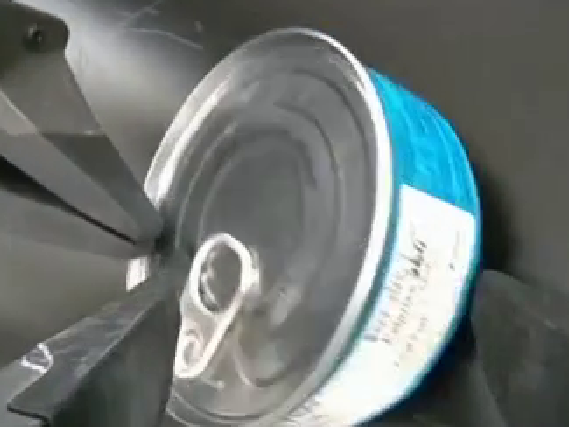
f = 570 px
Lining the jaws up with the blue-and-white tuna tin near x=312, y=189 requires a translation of five millimetres left and eighteen millimetres up.
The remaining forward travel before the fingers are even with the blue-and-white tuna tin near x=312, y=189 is fifteen millimetres.
